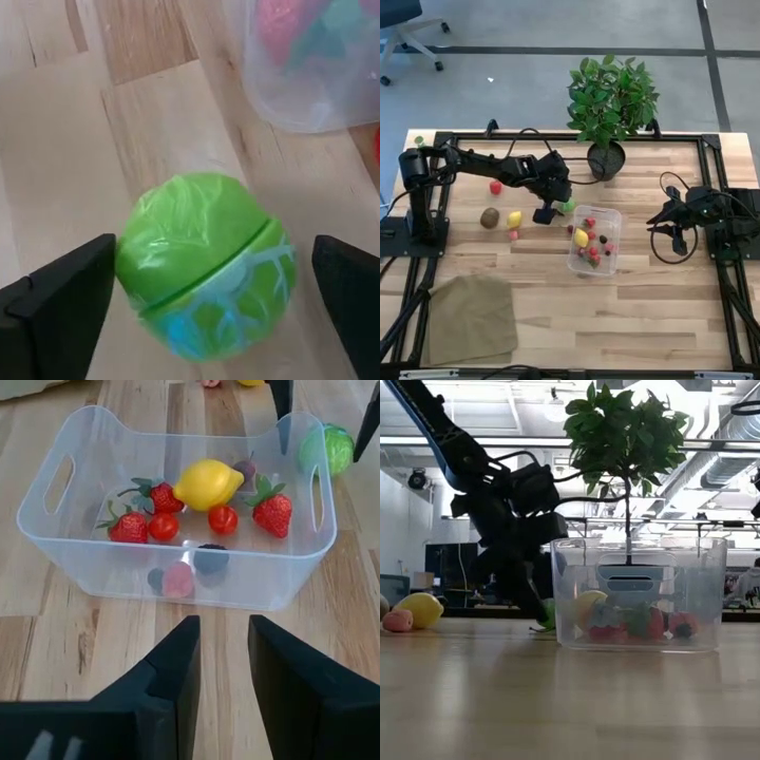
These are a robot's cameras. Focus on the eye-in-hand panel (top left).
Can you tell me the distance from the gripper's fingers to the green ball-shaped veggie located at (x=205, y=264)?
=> roughly 0.027 m
